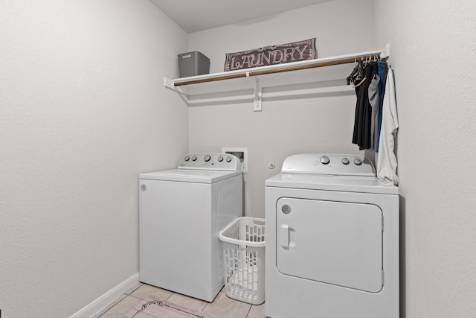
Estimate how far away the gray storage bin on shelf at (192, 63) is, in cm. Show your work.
Edge pixels: (178, 63), (210, 63)
Physical size ~ 32.5 cm
Apparent size = 210 - 178 = 32 px
Focal length ~ 220 px
Depth = focal length * physical size / apparent size = 220 * 32.5 / 32 = 223.4 cm
